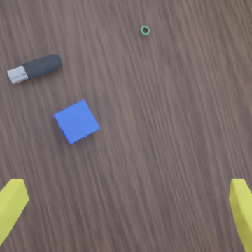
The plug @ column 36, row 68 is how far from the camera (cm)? 29.8
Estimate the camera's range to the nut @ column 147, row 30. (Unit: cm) 33.4
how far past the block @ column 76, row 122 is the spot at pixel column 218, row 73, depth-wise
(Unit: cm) 6.5
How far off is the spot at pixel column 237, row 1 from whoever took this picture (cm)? 36.2
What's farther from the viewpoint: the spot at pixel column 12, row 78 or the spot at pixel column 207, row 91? spot at pixel column 207, row 91
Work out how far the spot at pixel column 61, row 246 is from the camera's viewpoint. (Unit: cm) 30.2
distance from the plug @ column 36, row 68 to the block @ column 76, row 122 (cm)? 6.5
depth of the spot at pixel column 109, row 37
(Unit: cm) 32.8
